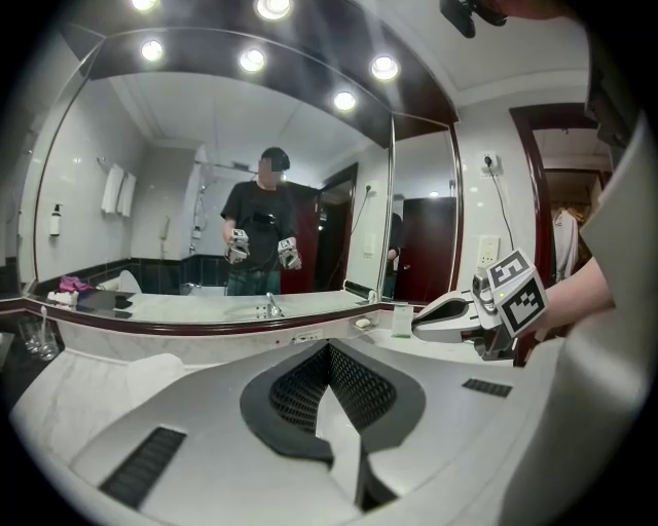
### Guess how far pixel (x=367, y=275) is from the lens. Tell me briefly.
Its depth is about 3.6 feet.

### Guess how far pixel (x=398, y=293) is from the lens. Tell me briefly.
Its depth is about 6.3 feet.

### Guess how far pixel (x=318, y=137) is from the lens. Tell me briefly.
Its depth is about 3.9 feet.

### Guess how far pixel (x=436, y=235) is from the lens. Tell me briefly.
Its depth is about 4.9 feet.

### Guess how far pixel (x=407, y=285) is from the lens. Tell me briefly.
Its depth is about 5.9 feet.

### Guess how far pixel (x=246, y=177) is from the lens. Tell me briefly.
Its depth is about 5.7 feet.

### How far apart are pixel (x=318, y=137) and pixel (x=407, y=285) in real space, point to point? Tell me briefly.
roughly 6.3 feet

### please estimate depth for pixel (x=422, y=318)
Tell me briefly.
Roughly 0.7 feet.

